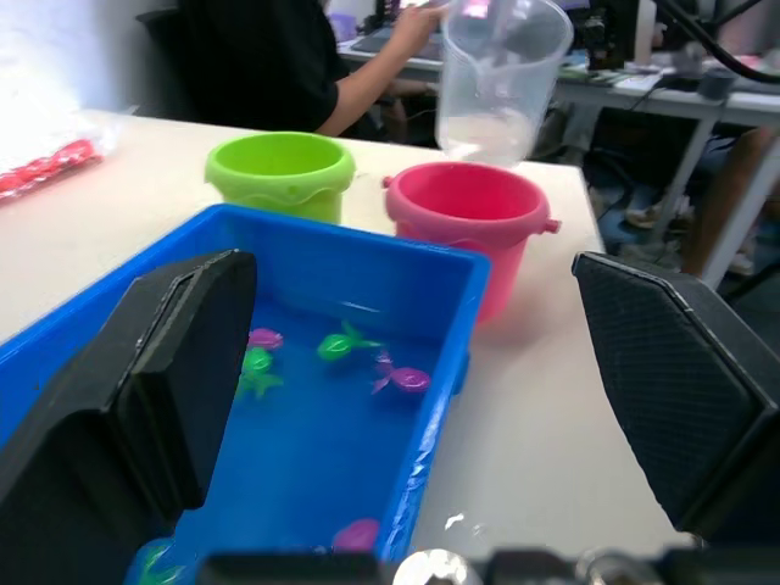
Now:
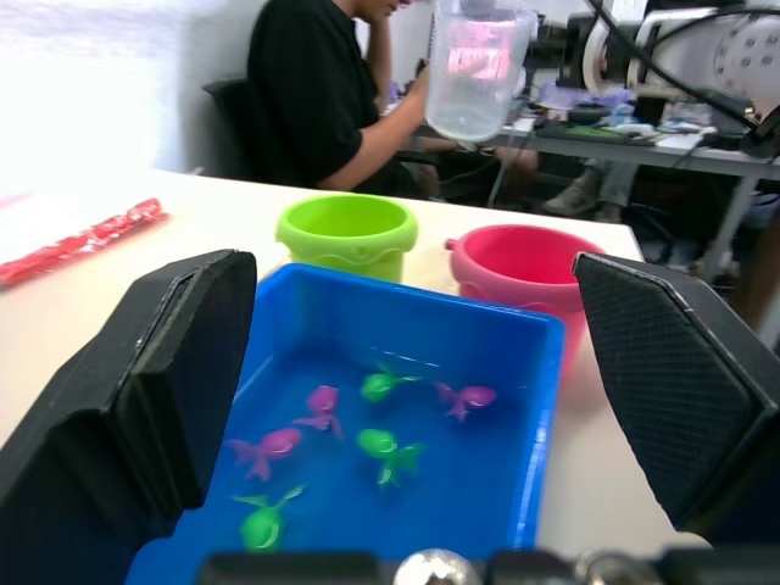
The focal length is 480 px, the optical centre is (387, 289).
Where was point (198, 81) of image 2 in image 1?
[130, 10]
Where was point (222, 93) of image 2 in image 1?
[157, 24]
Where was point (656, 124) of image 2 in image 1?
[617, 65]
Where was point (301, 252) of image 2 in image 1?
[230, 193]
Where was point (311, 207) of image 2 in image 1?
[241, 145]
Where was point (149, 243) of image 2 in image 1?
[79, 187]
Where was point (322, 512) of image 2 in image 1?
[245, 451]
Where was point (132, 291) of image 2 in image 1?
on the gripper
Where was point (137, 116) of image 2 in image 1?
[62, 48]
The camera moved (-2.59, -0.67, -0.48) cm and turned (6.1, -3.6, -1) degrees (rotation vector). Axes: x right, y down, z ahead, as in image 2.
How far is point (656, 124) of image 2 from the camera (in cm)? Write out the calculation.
Same point in image 1: (617, 65)
Lens distortion: small
Corrected for the turn = (617, 65) rotated by (-6.1, 3.6, 1) degrees = (648, 123)
Disparity in x = 648 - 656 = -8 px, too small to triangulate
Depth ≈ 123.3 cm
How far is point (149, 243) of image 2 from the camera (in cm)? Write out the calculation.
Same point in image 1: (79, 187)
Lens distortion: small
Corrected for the turn = (79, 187) rotated by (-6.1, 3.6, 1) degrees = (126, 237)
Disparity in x = 126 - 149 = -23 px
Pixels from centre = 126 - 387 = -261 px
Depth = (focal length * move right - pixels from centre * move ahead) / disparity = (480 * (-2.59) - (-261) * (-0.48)) / (-23) = (-1243.2 - 125.28) / (-23) = -1368.48 / (-23) = 59.5 cm
